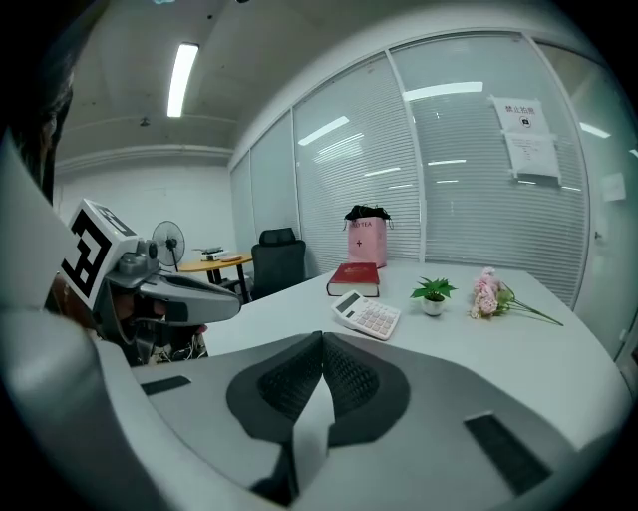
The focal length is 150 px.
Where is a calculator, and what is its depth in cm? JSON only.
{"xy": [367, 315], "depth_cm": 34.3}
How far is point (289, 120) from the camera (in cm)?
135.0
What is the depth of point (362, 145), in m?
0.932
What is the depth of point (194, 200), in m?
2.432
